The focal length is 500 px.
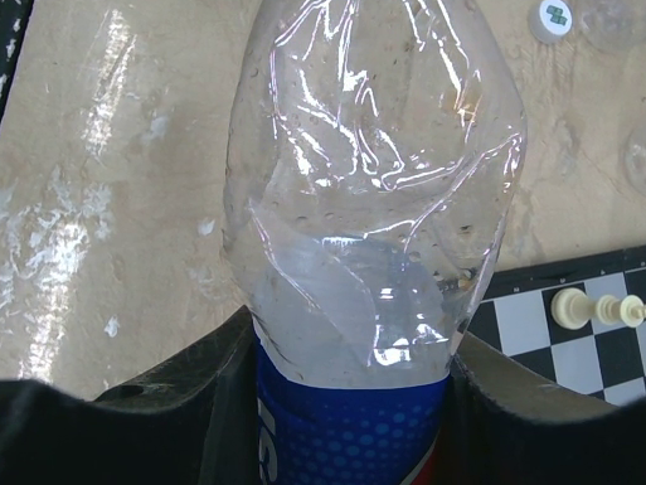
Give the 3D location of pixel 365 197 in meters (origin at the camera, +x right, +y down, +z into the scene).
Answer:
(0.006, -0.007, 0.072)

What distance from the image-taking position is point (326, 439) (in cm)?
8.3

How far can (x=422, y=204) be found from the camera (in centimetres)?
7.3

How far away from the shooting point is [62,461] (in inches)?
1.58

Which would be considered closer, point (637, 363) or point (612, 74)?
point (637, 363)

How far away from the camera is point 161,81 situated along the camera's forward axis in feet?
0.909

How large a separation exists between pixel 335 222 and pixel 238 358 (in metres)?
0.036

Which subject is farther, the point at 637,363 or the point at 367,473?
the point at 637,363

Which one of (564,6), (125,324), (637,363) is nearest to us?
(125,324)

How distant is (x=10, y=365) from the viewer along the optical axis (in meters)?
0.245

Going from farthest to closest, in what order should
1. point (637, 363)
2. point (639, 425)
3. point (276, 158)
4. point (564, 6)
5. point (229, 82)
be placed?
point (564, 6), point (637, 363), point (229, 82), point (276, 158), point (639, 425)

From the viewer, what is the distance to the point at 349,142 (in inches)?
2.82

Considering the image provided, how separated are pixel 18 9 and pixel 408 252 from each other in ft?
0.913

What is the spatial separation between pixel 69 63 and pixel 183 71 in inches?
2.25

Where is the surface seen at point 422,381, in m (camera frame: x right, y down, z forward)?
(0.016, 0.023, 0.080)

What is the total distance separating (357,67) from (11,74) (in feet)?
0.830

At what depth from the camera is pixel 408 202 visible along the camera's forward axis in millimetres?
73

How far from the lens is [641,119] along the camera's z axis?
0.371 meters

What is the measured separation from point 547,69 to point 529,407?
0.352m

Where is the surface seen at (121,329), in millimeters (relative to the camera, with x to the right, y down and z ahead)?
(-103, 45, 259)

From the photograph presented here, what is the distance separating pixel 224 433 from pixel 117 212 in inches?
8.45

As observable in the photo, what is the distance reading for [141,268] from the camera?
26.5 cm

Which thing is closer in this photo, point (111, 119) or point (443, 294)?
point (443, 294)
